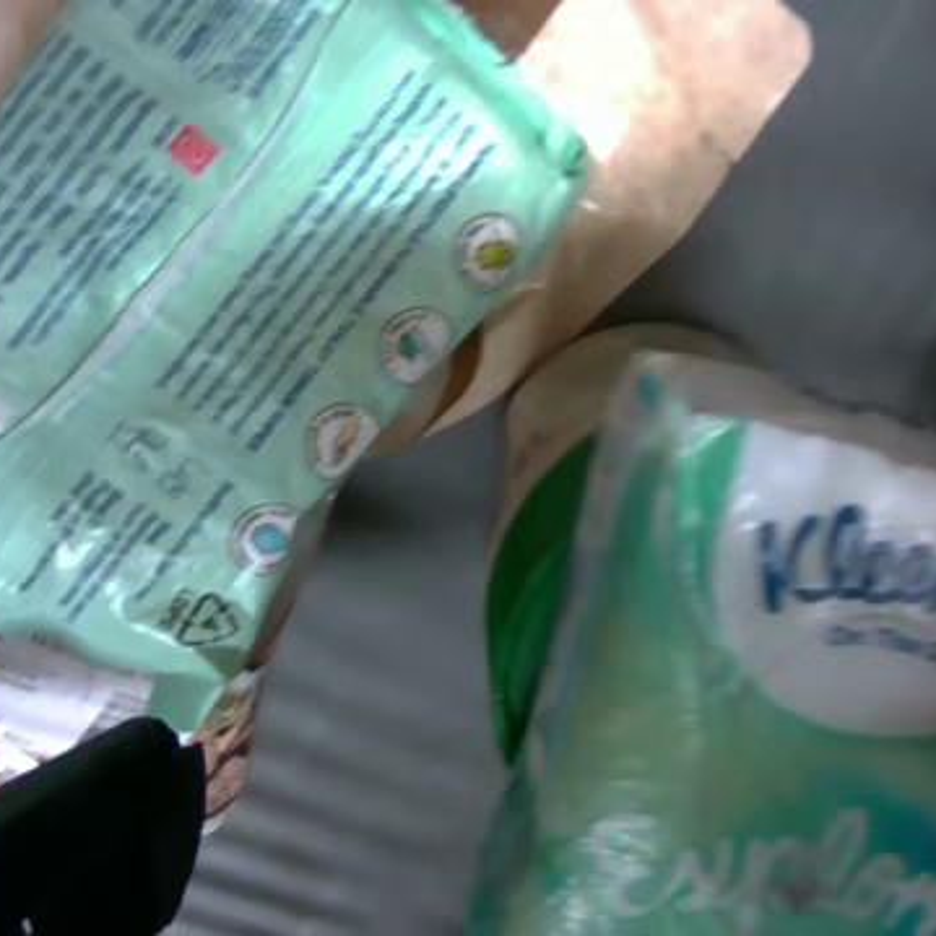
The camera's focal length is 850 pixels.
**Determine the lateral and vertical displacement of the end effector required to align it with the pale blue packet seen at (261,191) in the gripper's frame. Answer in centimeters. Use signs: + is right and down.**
[-5.0, -5.4]

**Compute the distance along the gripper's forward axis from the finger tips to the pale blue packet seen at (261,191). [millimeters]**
66

